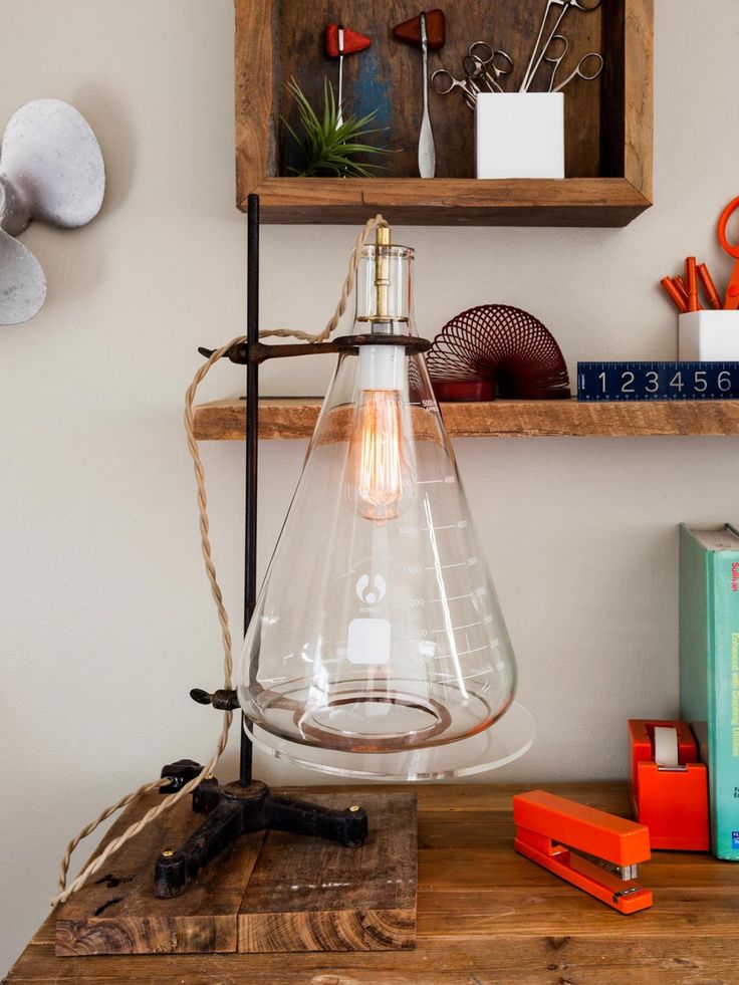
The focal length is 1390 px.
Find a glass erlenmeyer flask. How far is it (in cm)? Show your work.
Pixel: (378, 575)
Opposite edges: (382, 230), (386, 776)
Apparent span = √((386 - 382)² + (776 - 230)²) = 546 px
Physical span ≈ 37.3 cm
Depth = focal length × physical span / apparent span = 1390 × 37.3 / 546 = 95.0 cm
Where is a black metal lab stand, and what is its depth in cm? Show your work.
Pixel: (244, 792)
Opposite edges: (179, 893), (254, 195)
Apparent span = √((254 - 179)² + (893 - 195)²) = 702 px
Physical span ≈ 55.8 cm
Depth = focal length × physical span / apparent span = 1390 × 55.8 / 702 = 110.5 cm
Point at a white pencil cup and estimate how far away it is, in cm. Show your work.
Pixel: (519, 135)
Opposite edges: (475, 131), (563, 139)
Apparent span = √((563 - 475)² + (139 - 131)²) = 88 px
Physical span ≈ 7.4 cm
Depth = focal length × physical span / apparent span = 1390 × 7.4 / 88 = 116.9 cm
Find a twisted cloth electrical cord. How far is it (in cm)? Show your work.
Pixel: (217, 596)
Opposite edges: (56, 903), (378, 215)
Apparent span = √((378 - 56)² + (903 - 215)²) = 760 px
Physical span ≈ 58.3 cm
Depth = focal length × physical span / apparent span = 1390 × 58.3 / 760 = 106.6 cm
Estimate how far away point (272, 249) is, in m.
1.271
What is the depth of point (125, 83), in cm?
126.0
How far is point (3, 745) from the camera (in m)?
1.321
